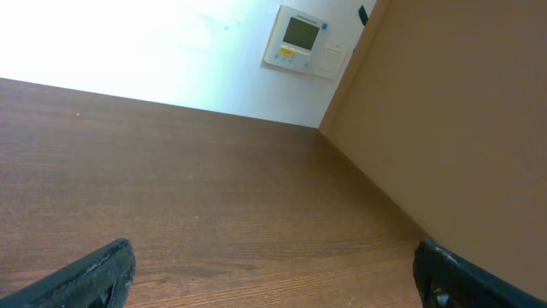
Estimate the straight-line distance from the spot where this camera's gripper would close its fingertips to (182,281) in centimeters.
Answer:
21.3

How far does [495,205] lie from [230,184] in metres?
0.423

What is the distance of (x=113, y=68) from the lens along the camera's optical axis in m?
0.521

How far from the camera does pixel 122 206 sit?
32.0cm

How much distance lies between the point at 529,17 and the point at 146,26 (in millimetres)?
634

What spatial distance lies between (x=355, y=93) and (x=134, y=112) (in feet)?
1.709

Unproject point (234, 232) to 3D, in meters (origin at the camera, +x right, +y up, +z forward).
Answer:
(-0.046, -0.100, 0.349)

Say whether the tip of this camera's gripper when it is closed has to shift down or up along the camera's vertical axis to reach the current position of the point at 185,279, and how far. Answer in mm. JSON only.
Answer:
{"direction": "down", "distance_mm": 89}

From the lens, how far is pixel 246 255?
32.3 cm

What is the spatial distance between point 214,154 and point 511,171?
47.9 centimetres

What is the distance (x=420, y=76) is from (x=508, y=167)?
23.7 centimetres

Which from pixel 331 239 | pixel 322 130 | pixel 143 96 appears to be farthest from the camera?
pixel 322 130

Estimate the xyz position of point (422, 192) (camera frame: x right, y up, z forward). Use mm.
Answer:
(297, -78, 541)

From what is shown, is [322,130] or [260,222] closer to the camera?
[260,222]

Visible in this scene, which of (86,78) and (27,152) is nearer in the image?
(27,152)

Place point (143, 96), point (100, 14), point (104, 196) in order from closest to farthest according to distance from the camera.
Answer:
point (104, 196) → point (100, 14) → point (143, 96)

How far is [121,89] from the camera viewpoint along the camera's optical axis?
0.549 meters

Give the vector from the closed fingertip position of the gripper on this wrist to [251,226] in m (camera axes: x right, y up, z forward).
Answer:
(-0.025, -0.063, 0.274)

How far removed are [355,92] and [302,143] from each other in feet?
0.648

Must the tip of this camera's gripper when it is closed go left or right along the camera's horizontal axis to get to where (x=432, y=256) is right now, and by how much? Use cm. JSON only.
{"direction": "right", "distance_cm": 5.0}

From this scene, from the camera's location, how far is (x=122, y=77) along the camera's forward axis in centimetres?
53.8

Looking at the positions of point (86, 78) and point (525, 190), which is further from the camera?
point (86, 78)

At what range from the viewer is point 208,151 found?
0.494m

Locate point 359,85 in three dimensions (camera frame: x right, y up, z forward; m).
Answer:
(0.226, 0.171, 0.707)

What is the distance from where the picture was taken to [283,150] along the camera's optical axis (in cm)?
60.9

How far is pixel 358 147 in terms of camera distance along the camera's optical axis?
689 millimetres

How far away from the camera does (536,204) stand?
15.66 inches
